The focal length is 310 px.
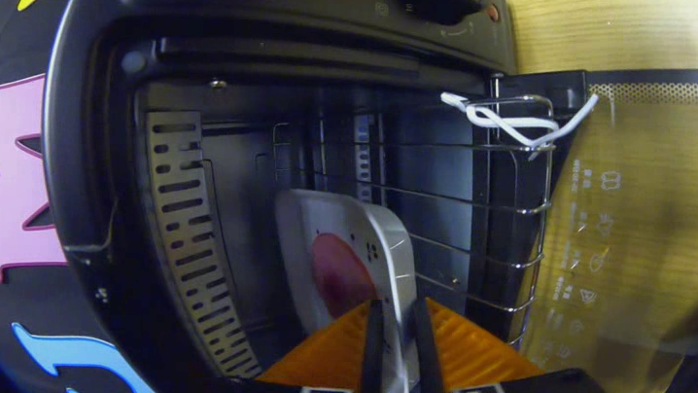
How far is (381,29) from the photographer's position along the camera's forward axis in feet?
0.278

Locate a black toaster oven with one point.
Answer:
(272, 110)

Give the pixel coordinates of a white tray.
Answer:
(361,256)

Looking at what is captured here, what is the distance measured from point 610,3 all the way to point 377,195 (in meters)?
0.196

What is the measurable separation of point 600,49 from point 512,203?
4.11 inches

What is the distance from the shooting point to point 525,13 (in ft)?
0.409

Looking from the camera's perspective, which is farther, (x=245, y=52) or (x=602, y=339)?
(x=602, y=339)

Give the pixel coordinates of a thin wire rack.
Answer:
(487, 206)

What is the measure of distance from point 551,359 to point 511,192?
0.137m

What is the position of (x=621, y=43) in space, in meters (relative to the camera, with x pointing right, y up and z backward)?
(0.131, 0.085, -0.090)

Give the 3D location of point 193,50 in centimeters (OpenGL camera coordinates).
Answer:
(-4.3, 4.2, -6.6)

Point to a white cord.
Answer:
[516,123]

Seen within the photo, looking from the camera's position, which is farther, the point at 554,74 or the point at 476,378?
the point at 554,74

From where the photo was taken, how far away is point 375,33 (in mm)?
84

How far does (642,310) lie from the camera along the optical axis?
98mm

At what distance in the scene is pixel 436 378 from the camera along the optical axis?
7.5cm

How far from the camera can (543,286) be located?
14.5cm

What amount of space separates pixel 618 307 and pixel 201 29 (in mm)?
222

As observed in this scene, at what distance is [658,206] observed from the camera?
92 mm

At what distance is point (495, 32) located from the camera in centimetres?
11.4

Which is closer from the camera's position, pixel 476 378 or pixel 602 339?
pixel 476 378
